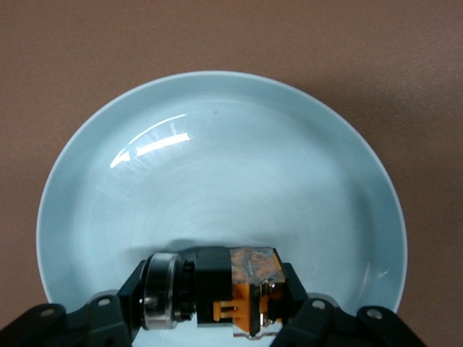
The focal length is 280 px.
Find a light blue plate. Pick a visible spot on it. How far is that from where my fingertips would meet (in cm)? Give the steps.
Where the fingertips would meet: at (216, 282), depth ≈ 16.4 cm
Light blue plate: at (215, 158), depth ≈ 14.4 cm
Forward = object depth - fingertip depth = 14.4 - 16.4 = -2.0 cm
Right of the fingertips ≈ 0.1 cm
Down from the fingertips ≈ -7.1 cm
Total distance = √(forward² + right² + down²) = √((-2.0)² + 0.1² + (-7.1)²) = 7.4 cm
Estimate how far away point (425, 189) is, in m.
0.146
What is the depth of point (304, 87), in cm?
14.2
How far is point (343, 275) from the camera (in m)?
0.149
